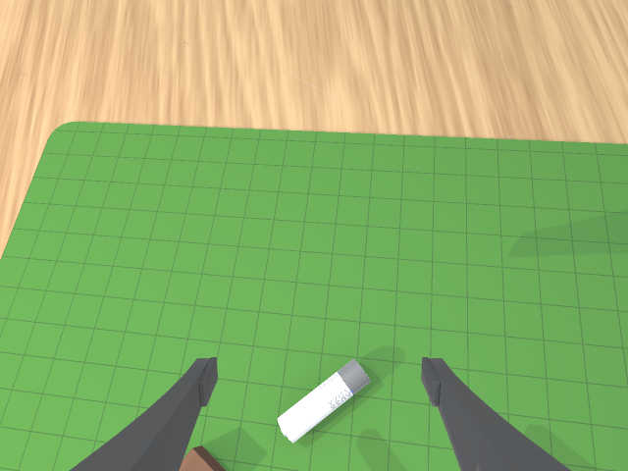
For this image, determine the depth of pixel (x=91, y=199). Tell me briefly.
Roughly 289mm.
Say whether the battery near (x=323, y=400) is located less than 540mm from the camera that shot this. Reply YES or NO.
YES
camera to pixel (x=423, y=299) distance pls
Tell me briefly.
Pixel (x=423, y=299) sits about 243mm away.
What's the distance to pixel (x=537, y=347) from the camera position? Tell me briefly.
Depth: 228mm.
Estimate the camera's range to pixel (x=295, y=279). Tell me briefly.
About 255mm.
the depth at pixel (x=559, y=384)? Tell me briefly.
Roughly 221mm.
